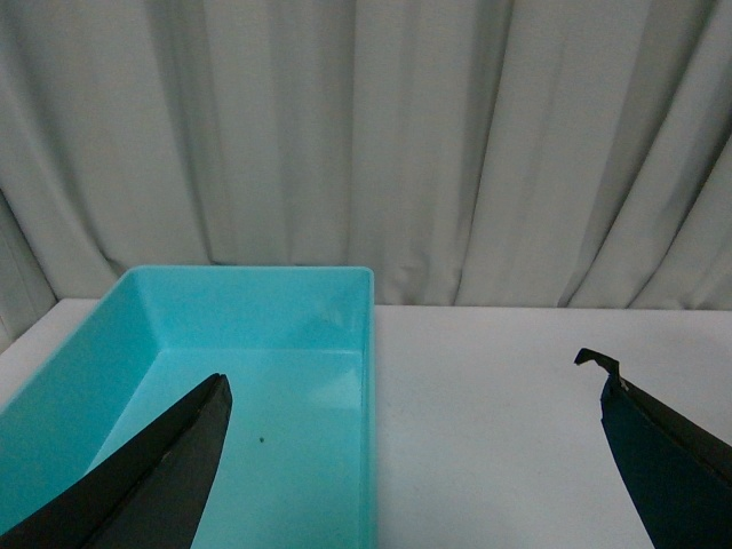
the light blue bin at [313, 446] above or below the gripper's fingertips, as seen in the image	below
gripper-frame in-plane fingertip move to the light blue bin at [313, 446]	left: 0.05 m, then down: 0.25 m
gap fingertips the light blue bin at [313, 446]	0.32 m
